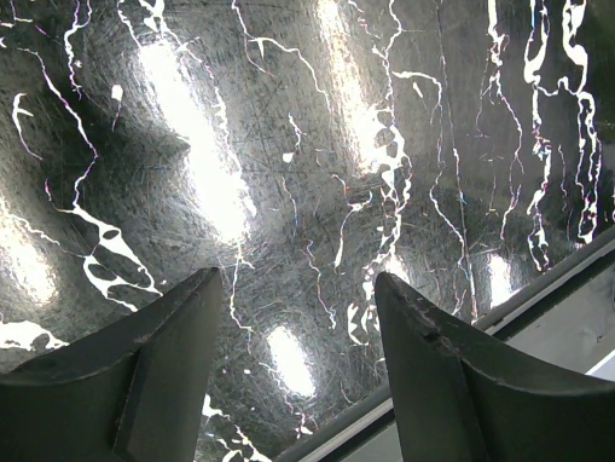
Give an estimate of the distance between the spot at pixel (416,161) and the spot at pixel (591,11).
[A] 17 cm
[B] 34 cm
A
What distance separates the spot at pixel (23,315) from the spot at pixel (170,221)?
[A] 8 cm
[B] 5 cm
A
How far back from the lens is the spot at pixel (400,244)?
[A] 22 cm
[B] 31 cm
B
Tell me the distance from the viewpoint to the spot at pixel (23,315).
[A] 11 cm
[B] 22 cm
B
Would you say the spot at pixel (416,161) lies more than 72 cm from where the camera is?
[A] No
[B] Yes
A
